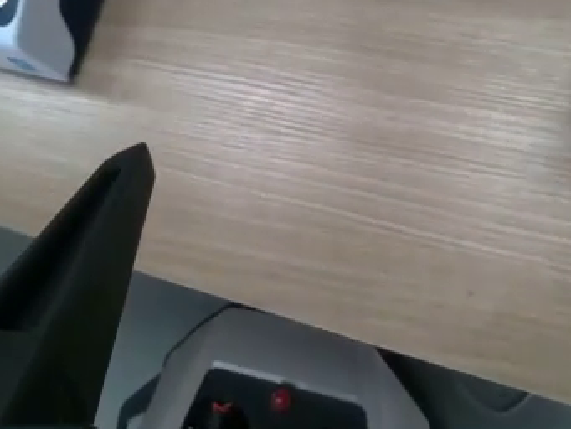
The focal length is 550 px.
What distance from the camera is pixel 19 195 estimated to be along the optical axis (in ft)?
1.352

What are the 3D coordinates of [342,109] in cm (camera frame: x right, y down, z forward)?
(3.6, -6.6, 33.7)

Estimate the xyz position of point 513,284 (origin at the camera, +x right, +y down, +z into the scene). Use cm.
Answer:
(12.3, 3.7, 28.8)

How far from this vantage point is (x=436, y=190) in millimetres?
309

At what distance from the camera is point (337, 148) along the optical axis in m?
0.333

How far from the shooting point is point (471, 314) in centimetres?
29.3

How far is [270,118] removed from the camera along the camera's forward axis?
0.353 metres

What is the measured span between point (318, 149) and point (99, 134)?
6.51 inches

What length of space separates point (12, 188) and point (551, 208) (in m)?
0.369

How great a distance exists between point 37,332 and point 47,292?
0.47 inches

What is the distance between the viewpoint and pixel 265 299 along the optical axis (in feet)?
1.096

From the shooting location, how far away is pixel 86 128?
402mm

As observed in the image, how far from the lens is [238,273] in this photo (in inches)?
13.47

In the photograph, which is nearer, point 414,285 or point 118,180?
point 118,180

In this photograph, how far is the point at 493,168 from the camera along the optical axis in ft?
0.985

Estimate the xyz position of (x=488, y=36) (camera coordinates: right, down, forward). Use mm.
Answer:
(121, -107, 313)

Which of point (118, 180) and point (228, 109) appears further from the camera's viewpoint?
point (228, 109)

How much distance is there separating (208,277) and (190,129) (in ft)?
0.330

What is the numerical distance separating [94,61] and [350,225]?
0.235 metres

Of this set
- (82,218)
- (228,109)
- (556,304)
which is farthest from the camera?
(228,109)

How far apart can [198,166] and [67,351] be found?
286 millimetres

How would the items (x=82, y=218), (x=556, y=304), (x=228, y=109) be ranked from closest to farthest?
(x=82, y=218)
(x=556, y=304)
(x=228, y=109)
